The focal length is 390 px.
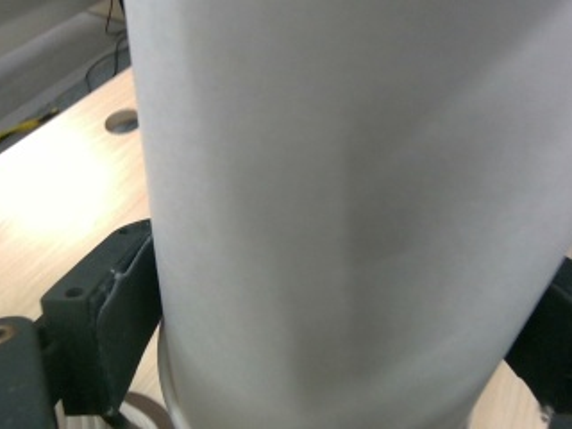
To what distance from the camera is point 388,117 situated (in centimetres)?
4.4

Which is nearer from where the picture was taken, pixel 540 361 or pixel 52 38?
pixel 540 361

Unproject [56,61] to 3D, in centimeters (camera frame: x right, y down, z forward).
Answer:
(-100.3, -66.8, 165.7)

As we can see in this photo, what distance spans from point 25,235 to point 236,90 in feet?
1.362

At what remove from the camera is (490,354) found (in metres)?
0.068

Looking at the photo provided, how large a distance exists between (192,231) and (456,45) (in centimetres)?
4.1

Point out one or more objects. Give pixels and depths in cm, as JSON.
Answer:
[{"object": "cup", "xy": [361, 206], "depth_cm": 4.9}]

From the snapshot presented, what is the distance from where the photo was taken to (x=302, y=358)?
0.199 feet

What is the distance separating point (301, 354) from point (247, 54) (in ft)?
0.144

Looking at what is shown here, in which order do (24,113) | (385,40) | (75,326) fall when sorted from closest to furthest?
(385,40) → (75,326) → (24,113)

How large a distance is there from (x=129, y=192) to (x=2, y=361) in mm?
378

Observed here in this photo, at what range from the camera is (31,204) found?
0.396m

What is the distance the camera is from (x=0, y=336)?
2.33 inches

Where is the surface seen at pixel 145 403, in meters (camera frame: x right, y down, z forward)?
(-0.103, 0.138, 0.280)

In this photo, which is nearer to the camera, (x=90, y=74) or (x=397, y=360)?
(x=397, y=360)

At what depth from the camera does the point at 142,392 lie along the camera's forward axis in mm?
291

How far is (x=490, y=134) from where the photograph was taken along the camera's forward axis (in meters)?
0.045

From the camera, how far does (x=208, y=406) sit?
73 millimetres
